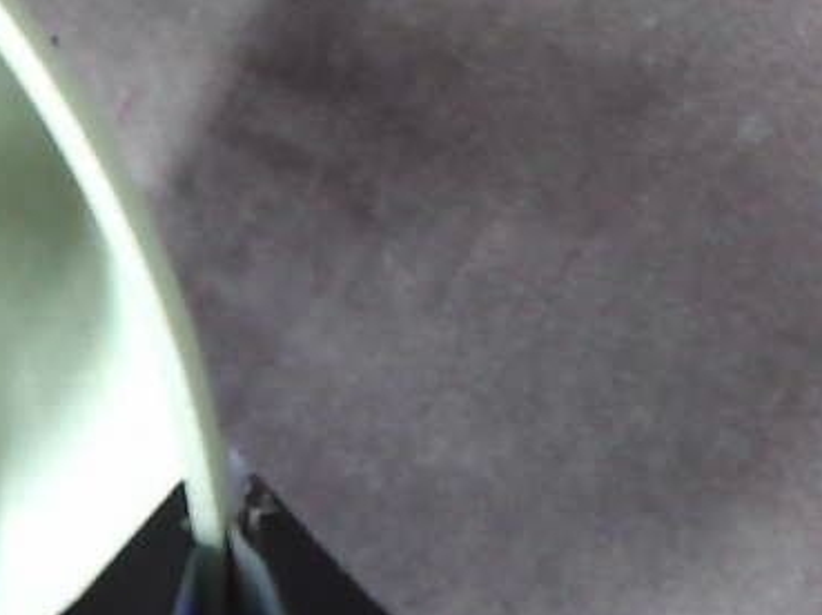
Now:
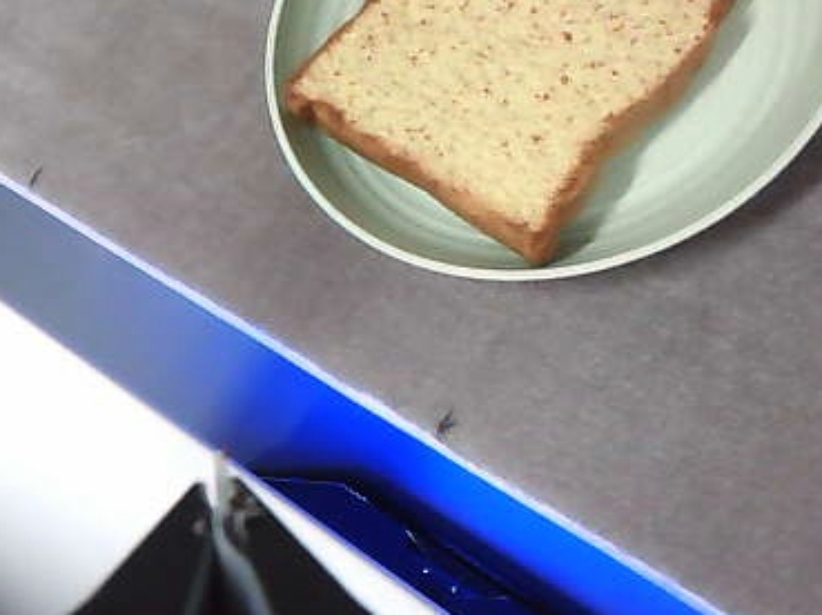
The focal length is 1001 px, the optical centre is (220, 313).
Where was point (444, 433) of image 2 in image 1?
out of view
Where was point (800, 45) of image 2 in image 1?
out of view
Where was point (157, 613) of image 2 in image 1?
on the gripper
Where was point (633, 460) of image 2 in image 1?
out of view
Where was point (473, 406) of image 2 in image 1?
out of view
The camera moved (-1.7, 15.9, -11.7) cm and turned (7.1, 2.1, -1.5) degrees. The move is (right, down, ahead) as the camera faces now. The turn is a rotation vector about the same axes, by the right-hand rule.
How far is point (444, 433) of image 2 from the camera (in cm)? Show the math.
In image 1: out of view, so can't triangulate
Estimated depth: about 34.0 cm
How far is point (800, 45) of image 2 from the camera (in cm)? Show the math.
In image 1: out of view, so can't triangulate
Estimated depth: about 32.1 cm
